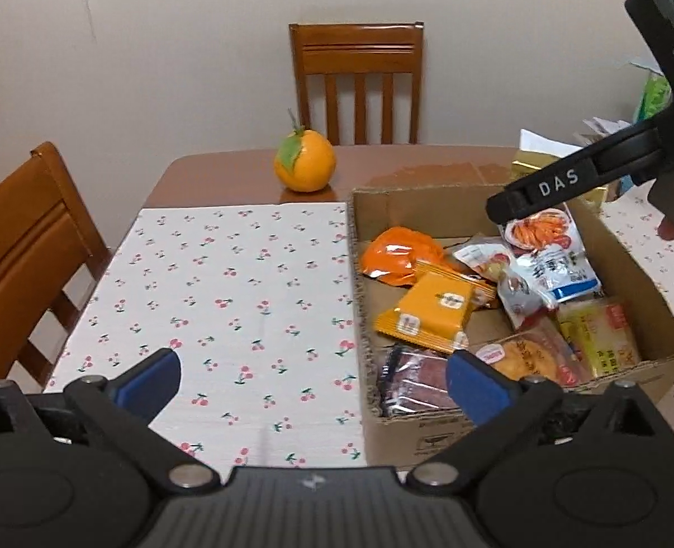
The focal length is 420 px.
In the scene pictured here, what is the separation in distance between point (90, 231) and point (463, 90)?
3.842 ft

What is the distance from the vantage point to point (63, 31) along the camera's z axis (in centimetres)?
98.8

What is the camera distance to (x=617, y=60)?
3.572 feet

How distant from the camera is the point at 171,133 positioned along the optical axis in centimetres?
126.9

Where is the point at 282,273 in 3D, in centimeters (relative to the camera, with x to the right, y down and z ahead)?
(-5.5, -0.1, 41.8)

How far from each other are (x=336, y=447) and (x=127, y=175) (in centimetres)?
141.4

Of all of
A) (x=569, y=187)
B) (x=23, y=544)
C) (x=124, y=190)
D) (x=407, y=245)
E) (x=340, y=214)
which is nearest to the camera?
(x=23, y=544)

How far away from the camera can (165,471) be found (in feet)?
0.201

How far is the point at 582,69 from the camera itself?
113.2 cm

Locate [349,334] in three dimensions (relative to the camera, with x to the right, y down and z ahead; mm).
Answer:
(11, 52, 358)

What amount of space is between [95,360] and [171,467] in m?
0.329

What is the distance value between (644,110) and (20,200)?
149.5 cm

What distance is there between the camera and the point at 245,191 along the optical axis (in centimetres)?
54.7

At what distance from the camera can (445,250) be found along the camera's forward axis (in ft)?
1.390

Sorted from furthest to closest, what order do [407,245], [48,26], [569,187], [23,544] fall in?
1. [48,26]
2. [407,245]
3. [569,187]
4. [23,544]

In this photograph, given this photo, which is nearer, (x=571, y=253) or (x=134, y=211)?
(x=571, y=253)

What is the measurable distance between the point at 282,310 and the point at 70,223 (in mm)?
303

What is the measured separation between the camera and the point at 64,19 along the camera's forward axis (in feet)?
3.151

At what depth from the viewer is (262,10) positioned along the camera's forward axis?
3.385ft

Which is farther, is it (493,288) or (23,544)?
(493,288)

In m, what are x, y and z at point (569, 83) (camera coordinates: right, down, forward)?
(0.819, -0.643, 1.169)

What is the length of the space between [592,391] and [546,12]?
1.318 meters
